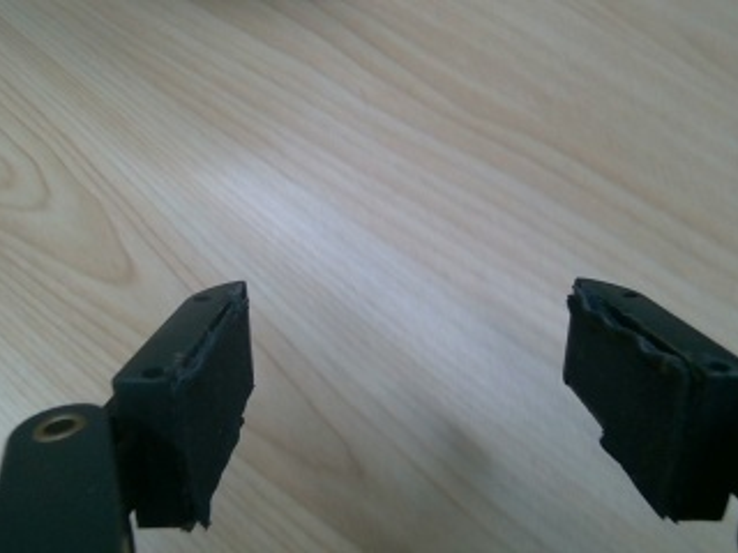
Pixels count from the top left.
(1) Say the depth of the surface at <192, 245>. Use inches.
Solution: 6
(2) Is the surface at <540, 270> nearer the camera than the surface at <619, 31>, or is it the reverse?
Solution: surface at <540, 270>
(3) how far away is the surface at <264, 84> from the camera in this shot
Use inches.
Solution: 7
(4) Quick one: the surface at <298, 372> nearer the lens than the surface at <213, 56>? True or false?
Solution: True
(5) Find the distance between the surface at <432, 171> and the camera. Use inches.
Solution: 7
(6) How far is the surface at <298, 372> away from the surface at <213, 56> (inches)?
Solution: 5
